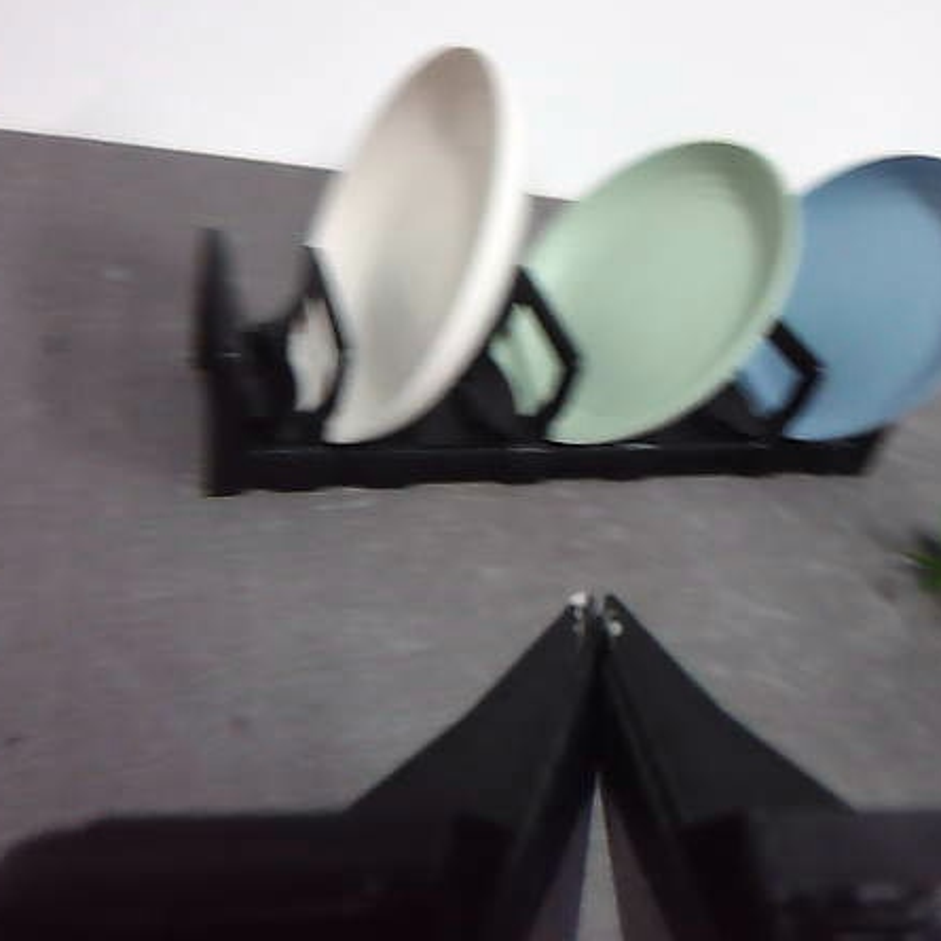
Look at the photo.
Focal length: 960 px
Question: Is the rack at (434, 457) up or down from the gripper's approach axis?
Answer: Down.

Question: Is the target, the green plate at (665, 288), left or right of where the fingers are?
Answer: Right.

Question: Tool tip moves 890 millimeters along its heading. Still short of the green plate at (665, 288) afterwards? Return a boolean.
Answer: False

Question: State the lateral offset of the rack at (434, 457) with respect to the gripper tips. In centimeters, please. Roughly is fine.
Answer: Left: 8 centimeters.

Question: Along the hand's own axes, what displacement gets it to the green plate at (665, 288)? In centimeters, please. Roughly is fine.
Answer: Right: 4 centimeters, down: 4 centimeters and forward: 44 centimeters.

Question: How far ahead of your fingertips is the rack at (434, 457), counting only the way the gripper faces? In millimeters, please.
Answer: Approx. 333 millimeters.

